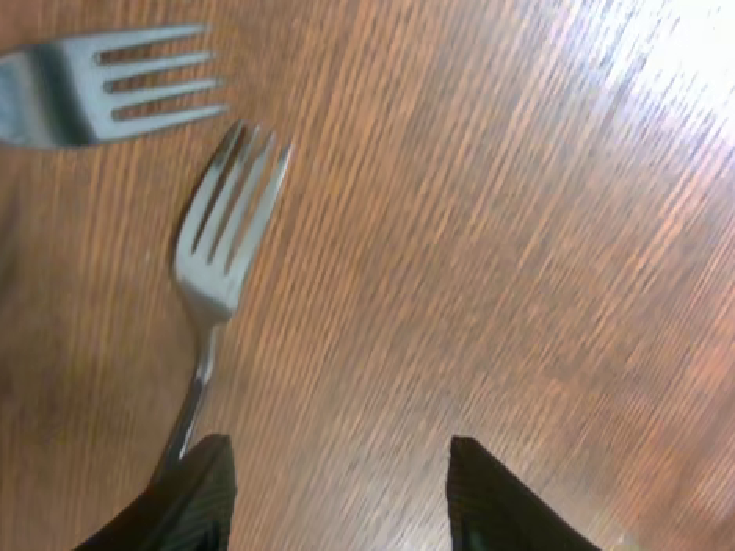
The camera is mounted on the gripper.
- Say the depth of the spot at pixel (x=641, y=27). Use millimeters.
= 136
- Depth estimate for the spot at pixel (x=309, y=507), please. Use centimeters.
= 19.1
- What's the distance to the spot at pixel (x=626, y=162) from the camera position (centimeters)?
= 15.1
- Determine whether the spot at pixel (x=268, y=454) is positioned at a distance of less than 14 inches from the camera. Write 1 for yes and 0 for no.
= 1
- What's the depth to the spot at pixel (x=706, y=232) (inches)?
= 6.4
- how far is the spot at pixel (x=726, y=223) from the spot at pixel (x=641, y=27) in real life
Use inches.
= 2.7
